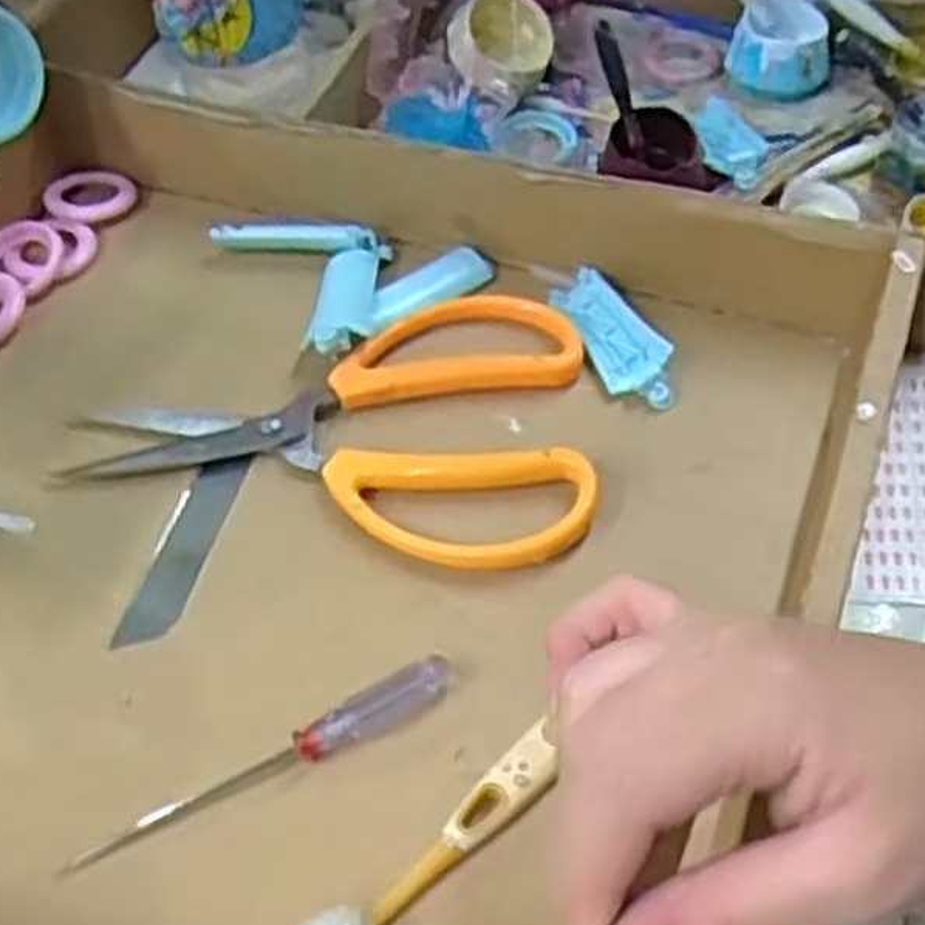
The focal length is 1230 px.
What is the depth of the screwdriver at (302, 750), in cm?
36.2
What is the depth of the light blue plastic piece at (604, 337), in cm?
47.2
